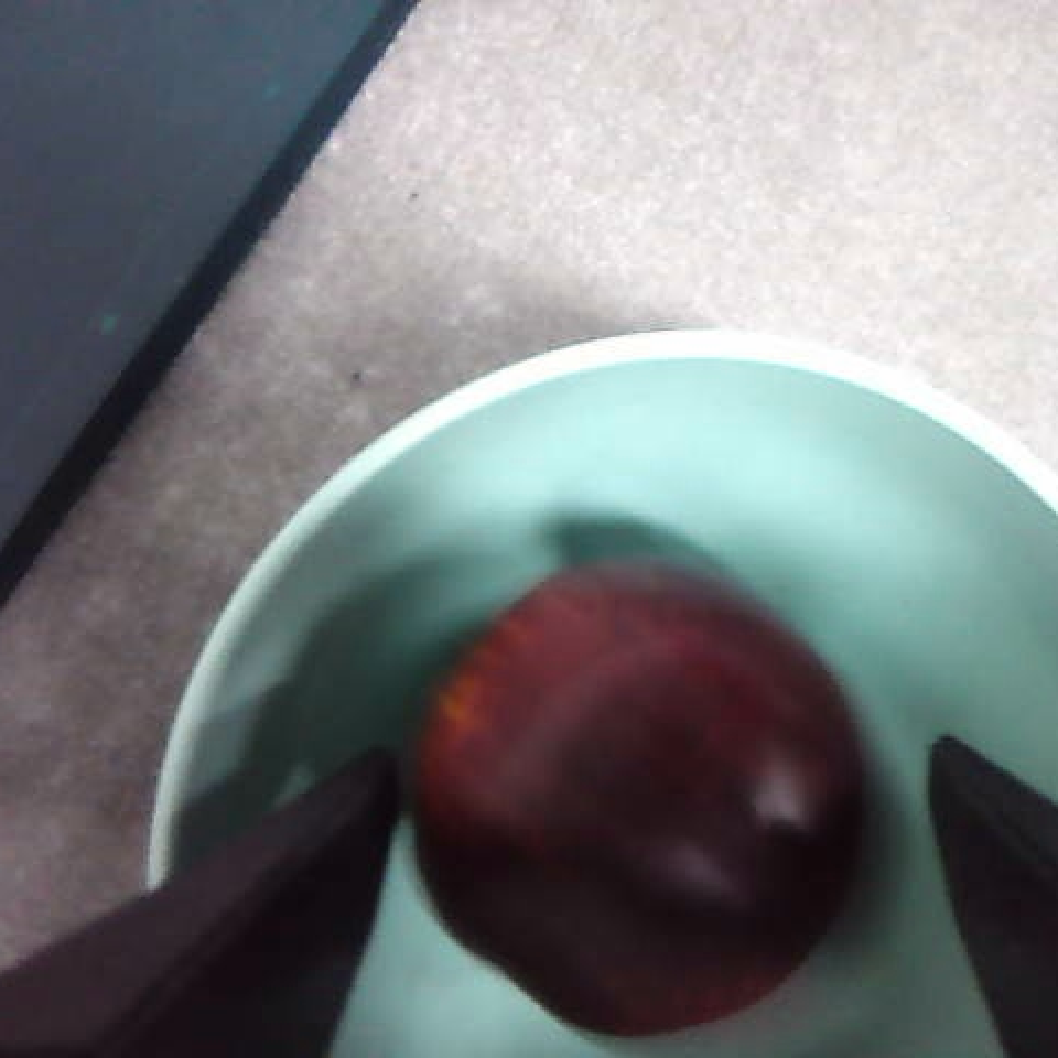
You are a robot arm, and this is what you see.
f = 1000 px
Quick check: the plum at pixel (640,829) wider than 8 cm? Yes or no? no
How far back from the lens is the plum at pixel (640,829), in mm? The distance from the camera to the plum at pixel (640,829) is 107 mm.
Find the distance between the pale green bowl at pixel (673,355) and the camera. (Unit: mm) The camera is separated from the pale green bowl at pixel (673,355) by 122 mm.
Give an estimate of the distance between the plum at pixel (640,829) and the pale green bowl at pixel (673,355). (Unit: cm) The straight-line distance between the plum at pixel (640,829) and the pale green bowl at pixel (673,355) is 5.6 cm.
